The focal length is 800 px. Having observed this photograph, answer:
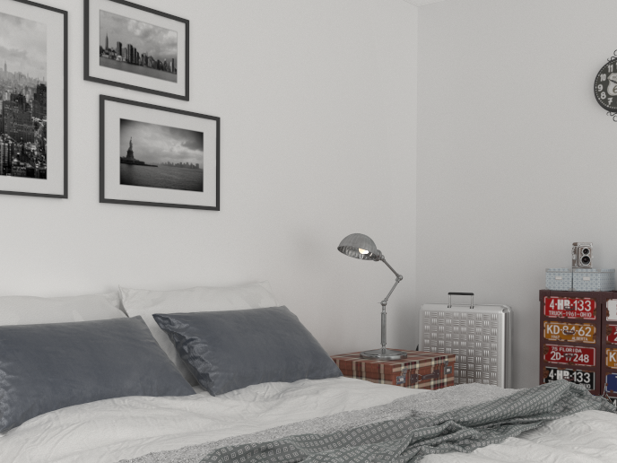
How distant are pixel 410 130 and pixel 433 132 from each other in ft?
0.53

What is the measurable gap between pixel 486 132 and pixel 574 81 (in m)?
0.66

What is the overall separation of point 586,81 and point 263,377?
2814 millimetres

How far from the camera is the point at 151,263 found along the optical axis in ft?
12.7

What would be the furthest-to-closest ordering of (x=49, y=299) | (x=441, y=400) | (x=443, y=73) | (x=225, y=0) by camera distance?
(x=443, y=73), (x=225, y=0), (x=49, y=299), (x=441, y=400)

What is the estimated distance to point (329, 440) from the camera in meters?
2.27

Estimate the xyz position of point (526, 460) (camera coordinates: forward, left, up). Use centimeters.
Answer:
(228, -64, -67)

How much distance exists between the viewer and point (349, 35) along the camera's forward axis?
16.6 feet

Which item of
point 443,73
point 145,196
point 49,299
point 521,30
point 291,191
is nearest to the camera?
point 49,299

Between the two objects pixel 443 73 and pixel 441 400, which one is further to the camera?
pixel 443 73

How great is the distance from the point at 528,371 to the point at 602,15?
7.34ft

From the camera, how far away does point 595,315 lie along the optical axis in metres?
4.45

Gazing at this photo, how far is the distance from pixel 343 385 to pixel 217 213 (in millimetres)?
1298

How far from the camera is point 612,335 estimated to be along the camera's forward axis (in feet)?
14.4

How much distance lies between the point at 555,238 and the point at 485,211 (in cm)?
53

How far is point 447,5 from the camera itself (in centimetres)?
550

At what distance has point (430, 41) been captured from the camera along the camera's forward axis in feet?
18.3

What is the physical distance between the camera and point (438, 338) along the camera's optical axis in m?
5.08

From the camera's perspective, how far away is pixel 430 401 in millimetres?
2891

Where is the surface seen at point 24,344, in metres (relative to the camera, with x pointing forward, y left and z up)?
(2.79, 0.98, -0.39)

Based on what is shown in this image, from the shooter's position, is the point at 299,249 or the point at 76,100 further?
the point at 299,249

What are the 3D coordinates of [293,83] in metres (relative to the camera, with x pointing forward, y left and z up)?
(4.66, 0.08, 0.85)

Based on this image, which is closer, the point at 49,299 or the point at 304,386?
the point at 49,299
